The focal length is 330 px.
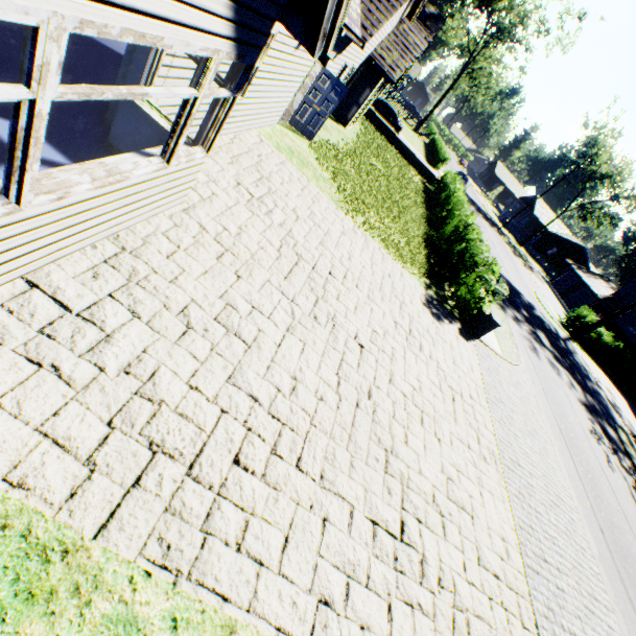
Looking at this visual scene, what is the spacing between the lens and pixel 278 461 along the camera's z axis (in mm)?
4154

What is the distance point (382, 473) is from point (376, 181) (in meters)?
14.4

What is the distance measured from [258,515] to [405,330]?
612 centimetres

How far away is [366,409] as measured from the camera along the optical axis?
228 inches

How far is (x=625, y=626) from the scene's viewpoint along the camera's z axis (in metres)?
6.95

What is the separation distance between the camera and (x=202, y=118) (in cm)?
700

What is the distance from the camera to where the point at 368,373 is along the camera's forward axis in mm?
6482

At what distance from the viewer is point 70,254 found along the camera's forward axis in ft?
13.2

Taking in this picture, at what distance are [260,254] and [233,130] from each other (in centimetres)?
444

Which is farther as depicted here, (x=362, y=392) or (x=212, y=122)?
(x=362, y=392)

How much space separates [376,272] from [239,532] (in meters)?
7.66

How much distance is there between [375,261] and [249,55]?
6.61 metres

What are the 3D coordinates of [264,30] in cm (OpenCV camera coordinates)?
(-65, -355, 420)

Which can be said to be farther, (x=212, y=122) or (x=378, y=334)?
(x=378, y=334)

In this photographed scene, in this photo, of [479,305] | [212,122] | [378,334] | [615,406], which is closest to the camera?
[212,122]

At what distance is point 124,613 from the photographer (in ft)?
8.43

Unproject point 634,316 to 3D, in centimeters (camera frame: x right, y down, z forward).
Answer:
(3419, -10, 3555)

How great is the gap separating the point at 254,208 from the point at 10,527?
640cm

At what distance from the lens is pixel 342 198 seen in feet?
38.0

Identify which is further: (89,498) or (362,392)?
(362,392)

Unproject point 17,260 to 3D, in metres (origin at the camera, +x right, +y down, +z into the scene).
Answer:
(-2.92, -0.56, 3.31)

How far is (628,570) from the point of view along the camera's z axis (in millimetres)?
8684

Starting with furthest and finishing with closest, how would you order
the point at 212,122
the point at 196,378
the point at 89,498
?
the point at 212,122
the point at 196,378
the point at 89,498
